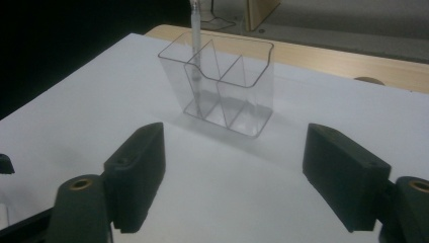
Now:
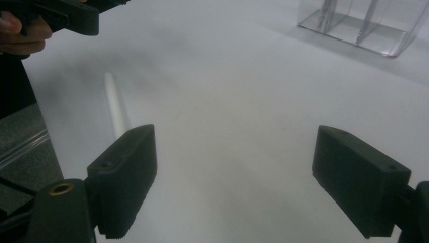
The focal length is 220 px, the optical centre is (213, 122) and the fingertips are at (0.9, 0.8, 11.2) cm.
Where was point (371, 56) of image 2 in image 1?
[240, 138]
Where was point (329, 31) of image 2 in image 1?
[207, 116]
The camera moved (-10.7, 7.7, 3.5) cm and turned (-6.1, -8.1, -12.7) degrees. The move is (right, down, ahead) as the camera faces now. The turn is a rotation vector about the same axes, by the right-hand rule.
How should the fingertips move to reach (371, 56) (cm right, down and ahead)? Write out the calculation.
Match in image 1: (240, 138)
Lens distortion: small
With the camera's turn undone = (240, 138) rotated by (6.1, 8.1, 12.7) degrees = (270, 124)
Disparity in x = 270 - 371 = -101 px
Pixels from centre = 270 - 213 = 57 px
Depth = (focal length * move right - pixels from centre * move ahead) / disparity = (220 * (-10.7) - 57 * 3.5) / (-101) = (-2354 - 199.5) / (-101) = -2553.5 / (-101) = 25.3 cm
Right of the camera: about 18.4 cm
Down from the camera: about -7.7 cm
Offset = (right, down, depth) - fingertips = (18.4, -7.7, 25.3) - (0.9, 0.8, 11.2) = (17.5, -8.5, 14.1) cm
Is that point where the fingertips would close? no
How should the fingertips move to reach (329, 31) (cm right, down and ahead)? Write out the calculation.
Match in image 1: (207, 116)
Lens distortion: small
With the camera's turn undone = (207, 116) rotated by (6.1, 8.1, 12.7) degrees = (242, 95)
Disparity in x = 242 - 329 = -87 px
Pixels from centre = 242 - 213 = 29 px
Depth = (focal length * move right - pixels from centre * move ahead) / disparity = (220 * (-10.7) - 29 * 3.5) / (-87) = (-2354 - 101.5) / (-87) = -2455.5 / (-87) = 28.2 cm
Right of the camera = (x - centre x) * depth / focal length = (329 - 213) * 28.2 / 220 = 14.9 cm
Down from the camera = (y - centre y) * depth / focal length = (31 - 122) * 28.2 / 220 = -11.7 cm
Offset = (right, down, depth) - fingertips = (14.9, -11.7, 28.2) - (0.9, 0.8, 11.2) = (14.0, -12.5, 17.0) cm
Is that point where the fingertips would close? no
